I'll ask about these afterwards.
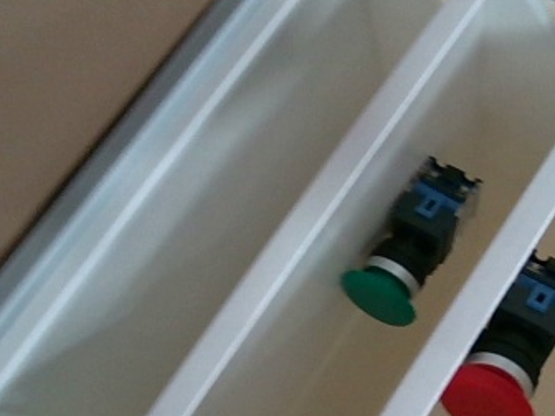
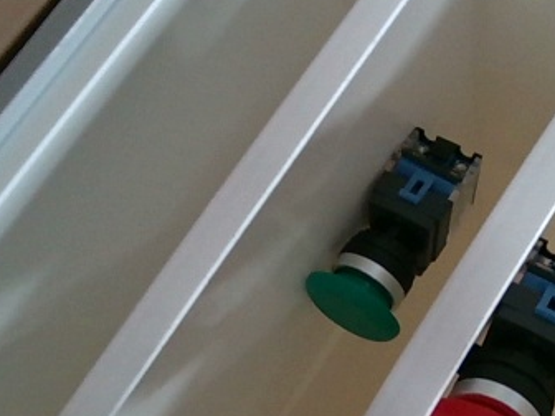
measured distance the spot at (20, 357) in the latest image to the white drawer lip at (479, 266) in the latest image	15.7 centimetres
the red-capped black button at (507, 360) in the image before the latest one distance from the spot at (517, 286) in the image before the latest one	3.2 centimetres
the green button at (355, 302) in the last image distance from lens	22.5 centimetres
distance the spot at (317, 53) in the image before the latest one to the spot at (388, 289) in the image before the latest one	10.9 centimetres
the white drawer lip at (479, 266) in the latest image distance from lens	14.1 centimetres
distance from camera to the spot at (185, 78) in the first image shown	25.3 centimetres
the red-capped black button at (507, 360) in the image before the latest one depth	23.5 centimetres
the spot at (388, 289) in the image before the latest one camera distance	27.9 centimetres
